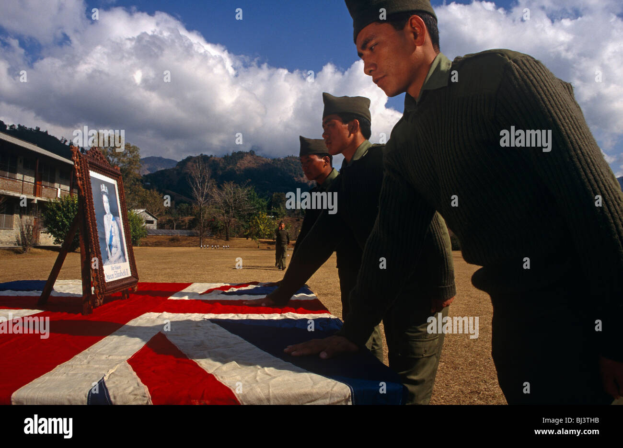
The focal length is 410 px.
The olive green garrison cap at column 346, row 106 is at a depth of 2132 mm.
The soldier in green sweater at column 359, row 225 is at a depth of 1746 mm.
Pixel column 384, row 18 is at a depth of 1152 mm.
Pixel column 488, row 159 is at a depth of 969 mm.
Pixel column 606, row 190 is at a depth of 851 mm.
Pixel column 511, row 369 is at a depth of 978 mm.
